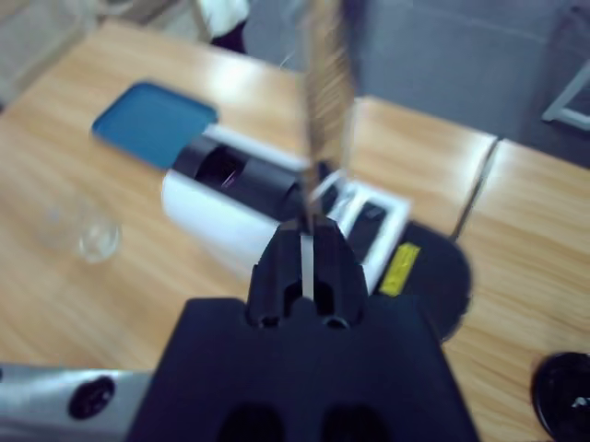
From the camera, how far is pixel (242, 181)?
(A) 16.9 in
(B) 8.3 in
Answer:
(B) 8.3 in
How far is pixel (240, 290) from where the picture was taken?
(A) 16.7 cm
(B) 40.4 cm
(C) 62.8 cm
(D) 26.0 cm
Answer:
(B) 40.4 cm
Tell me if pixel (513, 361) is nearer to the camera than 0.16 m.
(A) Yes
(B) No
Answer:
(B) No
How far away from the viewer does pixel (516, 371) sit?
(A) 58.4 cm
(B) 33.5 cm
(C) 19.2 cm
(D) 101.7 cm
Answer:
(B) 33.5 cm
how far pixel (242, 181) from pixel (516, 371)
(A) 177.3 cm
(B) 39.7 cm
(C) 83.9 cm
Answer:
(B) 39.7 cm
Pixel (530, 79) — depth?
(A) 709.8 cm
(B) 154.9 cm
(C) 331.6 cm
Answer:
(B) 154.9 cm
